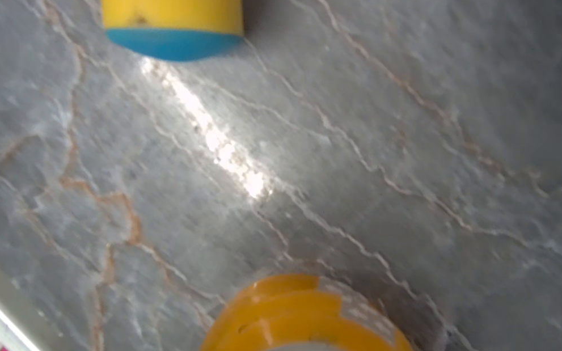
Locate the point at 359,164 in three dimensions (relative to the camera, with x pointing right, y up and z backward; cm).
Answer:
(1.8, 0.2, -8.6)

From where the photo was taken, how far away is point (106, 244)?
0.10 m

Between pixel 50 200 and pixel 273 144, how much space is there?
6.3 cm

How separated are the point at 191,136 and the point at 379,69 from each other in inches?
1.79

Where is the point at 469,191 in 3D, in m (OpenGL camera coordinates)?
(0.042, -0.003, -0.082)

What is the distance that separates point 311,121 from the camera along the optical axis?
86 millimetres

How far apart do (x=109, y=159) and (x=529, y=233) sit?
0.10m

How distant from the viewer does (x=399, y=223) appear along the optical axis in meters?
0.09

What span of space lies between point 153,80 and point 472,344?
97mm

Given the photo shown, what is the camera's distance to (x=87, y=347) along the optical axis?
0.12m

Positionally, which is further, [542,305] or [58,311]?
[58,311]

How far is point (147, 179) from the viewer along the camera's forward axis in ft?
0.32

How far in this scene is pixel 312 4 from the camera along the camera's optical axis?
0.265 ft

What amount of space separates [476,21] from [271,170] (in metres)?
0.05

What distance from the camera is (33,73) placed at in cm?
9.9

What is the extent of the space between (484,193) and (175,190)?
0.239 ft

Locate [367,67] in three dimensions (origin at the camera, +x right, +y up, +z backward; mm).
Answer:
(19, 22, -81)

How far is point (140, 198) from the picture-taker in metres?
0.10

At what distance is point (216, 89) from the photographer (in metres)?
0.09

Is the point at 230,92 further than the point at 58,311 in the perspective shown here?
No

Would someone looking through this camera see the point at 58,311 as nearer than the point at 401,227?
No
